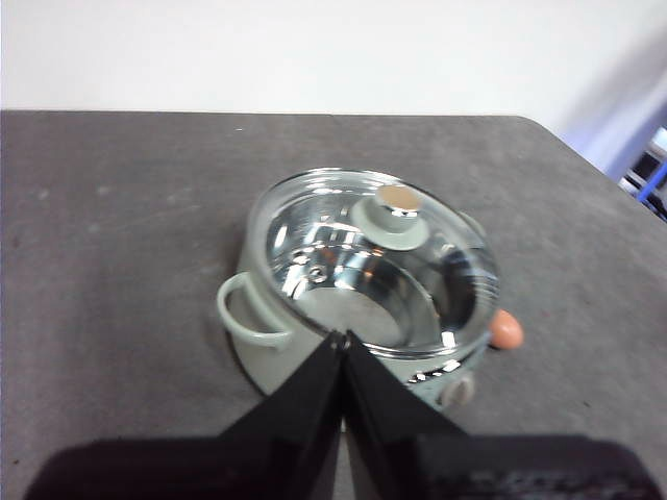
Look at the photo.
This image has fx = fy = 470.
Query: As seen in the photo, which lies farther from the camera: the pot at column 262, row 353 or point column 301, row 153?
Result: point column 301, row 153
